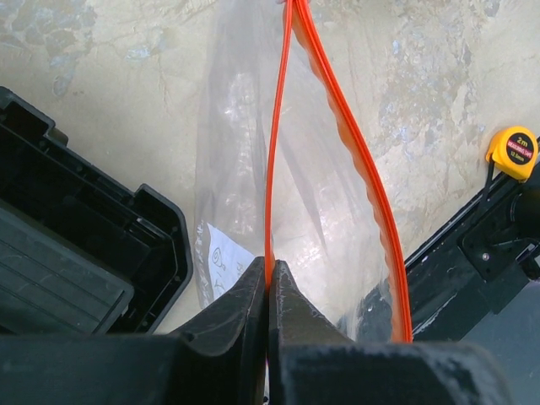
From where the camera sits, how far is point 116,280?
18.6 centimetres

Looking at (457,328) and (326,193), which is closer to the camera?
(326,193)

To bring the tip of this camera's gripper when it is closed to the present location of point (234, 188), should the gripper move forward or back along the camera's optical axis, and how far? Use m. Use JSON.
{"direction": "forward", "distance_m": 0.236}

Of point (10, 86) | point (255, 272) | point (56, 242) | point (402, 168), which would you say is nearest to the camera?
point (255, 272)

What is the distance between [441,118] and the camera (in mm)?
429

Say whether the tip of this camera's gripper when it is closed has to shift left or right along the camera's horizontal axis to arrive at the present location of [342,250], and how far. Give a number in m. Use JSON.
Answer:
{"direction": "right", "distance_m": 0.080}

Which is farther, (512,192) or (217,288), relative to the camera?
(512,192)

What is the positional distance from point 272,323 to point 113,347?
2.14 inches

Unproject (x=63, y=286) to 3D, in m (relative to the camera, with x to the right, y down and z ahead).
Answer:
(-0.112, 0.046, 0.202)

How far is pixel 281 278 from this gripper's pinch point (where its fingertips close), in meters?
0.031

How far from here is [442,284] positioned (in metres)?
0.428

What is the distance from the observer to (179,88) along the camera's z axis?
0.376 meters

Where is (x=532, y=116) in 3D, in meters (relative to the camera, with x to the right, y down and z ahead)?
(0.343, -0.112, 0.453)

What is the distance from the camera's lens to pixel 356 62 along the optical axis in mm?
409

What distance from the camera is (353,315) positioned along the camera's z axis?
1.332 feet

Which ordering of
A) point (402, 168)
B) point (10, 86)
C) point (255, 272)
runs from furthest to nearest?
point (402, 168) → point (10, 86) → point (255, 272)

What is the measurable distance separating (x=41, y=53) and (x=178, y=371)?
405 millimetres

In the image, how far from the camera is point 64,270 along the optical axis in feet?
0.665

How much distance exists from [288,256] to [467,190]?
0.241 metres

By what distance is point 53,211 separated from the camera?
1.042 ft

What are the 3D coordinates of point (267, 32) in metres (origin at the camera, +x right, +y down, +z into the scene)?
(-0.003, -0.182, 0.390)

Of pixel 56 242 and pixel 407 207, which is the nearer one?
pixel 56 242

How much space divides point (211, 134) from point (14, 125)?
0.170 meters

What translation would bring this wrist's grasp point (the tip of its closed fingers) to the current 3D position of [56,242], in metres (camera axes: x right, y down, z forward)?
(-0.103, -0.006, 0.031)

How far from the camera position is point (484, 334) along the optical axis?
440 millimetres

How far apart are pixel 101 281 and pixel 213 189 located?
0.200 m

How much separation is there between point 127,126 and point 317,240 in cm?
22.8
